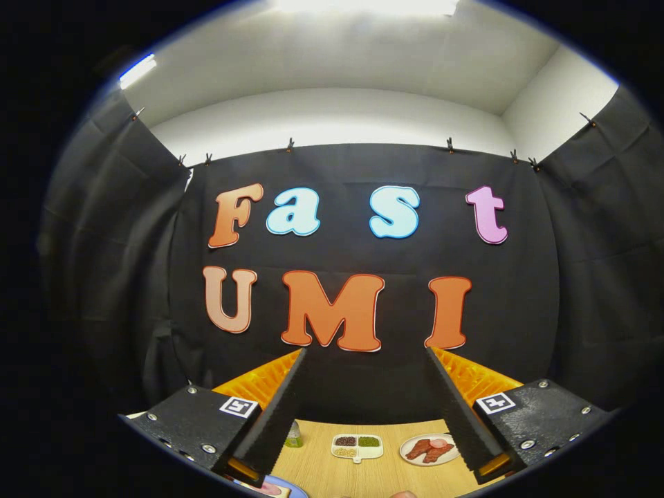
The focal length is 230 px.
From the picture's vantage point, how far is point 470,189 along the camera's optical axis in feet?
2.353

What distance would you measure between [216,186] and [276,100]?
3.257 ft

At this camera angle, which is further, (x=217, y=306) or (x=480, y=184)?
(x=217, y=306)

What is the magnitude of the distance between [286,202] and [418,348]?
2.535 feet

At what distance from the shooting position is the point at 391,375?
637 millimetres

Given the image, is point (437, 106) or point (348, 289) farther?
point (437, 106)

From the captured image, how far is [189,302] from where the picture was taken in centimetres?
90.6

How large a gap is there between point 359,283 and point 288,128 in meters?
1.192

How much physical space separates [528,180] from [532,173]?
0.269 ft

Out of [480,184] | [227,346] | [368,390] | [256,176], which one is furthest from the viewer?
[256,176]

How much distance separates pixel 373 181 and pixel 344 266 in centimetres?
37.1

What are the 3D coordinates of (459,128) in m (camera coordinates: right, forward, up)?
(0.803, 1.137, 0.945)

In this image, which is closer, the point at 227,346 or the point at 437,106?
the point at 227,346

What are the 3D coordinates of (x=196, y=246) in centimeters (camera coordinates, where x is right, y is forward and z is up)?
(-65.9, 95.5, 2.0)

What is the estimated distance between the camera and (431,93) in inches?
48.18

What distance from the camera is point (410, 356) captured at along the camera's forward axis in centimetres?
64.0

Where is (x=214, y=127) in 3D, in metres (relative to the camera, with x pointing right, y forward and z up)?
(-0.962, 1.350, 1.075)

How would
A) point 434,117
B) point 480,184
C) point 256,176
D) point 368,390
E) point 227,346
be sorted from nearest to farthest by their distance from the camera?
point 368,390 → point 480,184 → point 227,346 → point 256,176 → point 434,117

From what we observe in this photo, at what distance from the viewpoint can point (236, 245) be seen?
87.8 centimetres

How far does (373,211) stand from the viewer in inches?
29.99

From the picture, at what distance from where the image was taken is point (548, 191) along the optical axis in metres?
0.633

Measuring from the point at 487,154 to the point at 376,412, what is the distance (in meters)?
1.295

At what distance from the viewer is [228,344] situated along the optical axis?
820 mm
